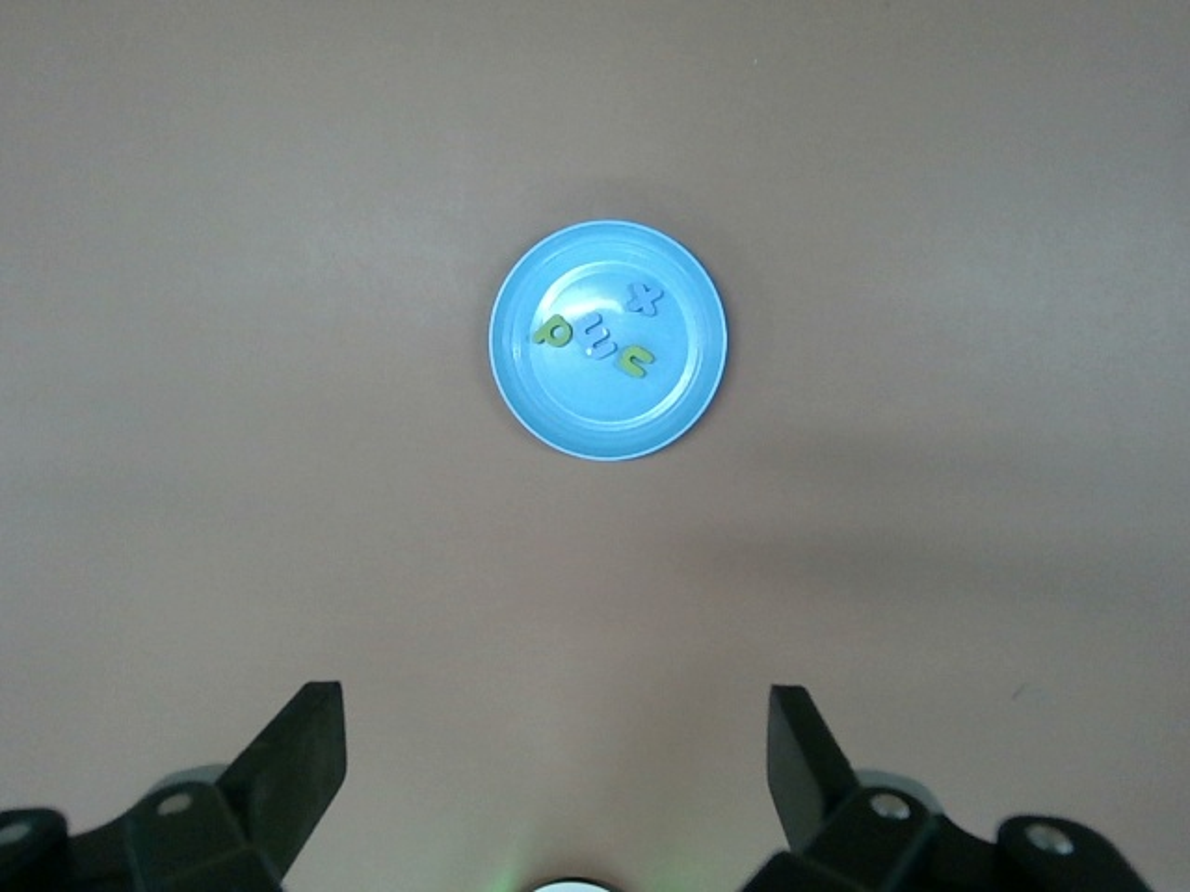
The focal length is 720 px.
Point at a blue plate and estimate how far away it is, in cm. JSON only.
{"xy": [608, 326], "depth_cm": 61.6}
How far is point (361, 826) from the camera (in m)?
0.709
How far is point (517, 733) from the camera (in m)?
0.683
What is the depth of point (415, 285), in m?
0.625
